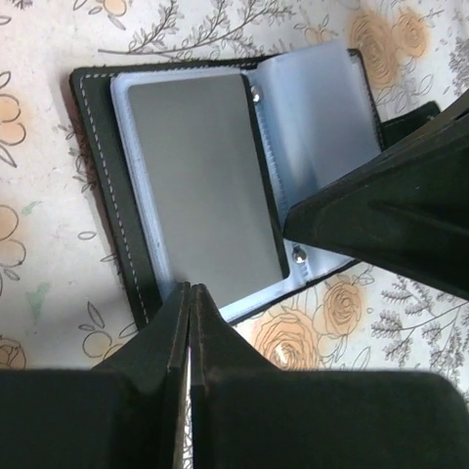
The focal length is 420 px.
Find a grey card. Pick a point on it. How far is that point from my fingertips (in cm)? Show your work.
Where the fingertips would meet: at (191, 292), depth ≈ 14.9 cm
Grey card: at (193, 116), depth ≈ 15.6 cm
Forward = object depth - fingertip depth = 15.6 - 14.9 = 0.7 cm
Right of the fingertips ≈ 0.1 cm
Down from the fingertips ≈ -6.4 cm
Distance = sqrt(forward^2 + right^2 + down^2) = sqrt(0.7^2 + 0.1^2 + (-6.4)^2) = 6.4 cm
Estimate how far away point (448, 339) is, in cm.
24.9
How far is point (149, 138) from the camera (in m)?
0.146
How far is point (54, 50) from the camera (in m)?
0.141
